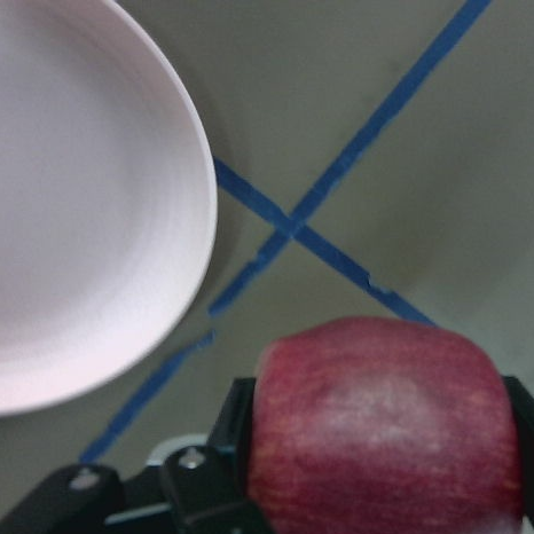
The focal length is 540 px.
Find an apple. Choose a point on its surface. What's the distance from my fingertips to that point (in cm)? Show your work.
Where the fingertips would meet: at (373, 403), depth ≈ 15.9 cm
Apple: at (385, 447), depth ≈ 11.0 cm
Ahead = object depth − fingertip depth = 11.0 − 15.9 = -4.9 cm
Right of the fingertips ≈ -0.1 cm
Down from the fingertips ≈ -0.3 cm
Total distance = √(ahead² + right² + down²) = √((-4.9)² + (-0.1)² + (-0.3)²) = 4.9 cm
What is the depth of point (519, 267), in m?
0.317
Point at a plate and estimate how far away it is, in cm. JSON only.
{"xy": [87, 183], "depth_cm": 23.5}
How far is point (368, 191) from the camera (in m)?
0.276
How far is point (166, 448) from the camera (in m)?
0.299
